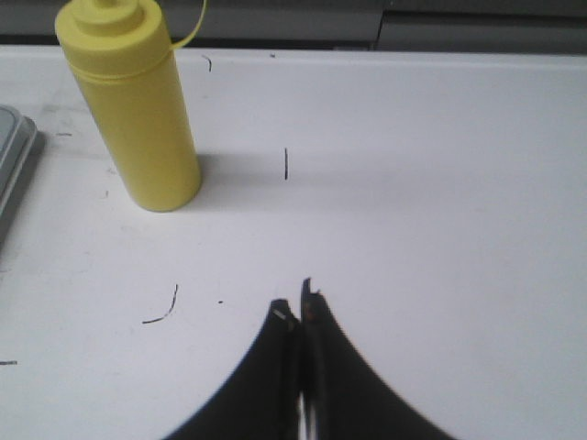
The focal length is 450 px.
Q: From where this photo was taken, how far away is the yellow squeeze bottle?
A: 25.0 cm
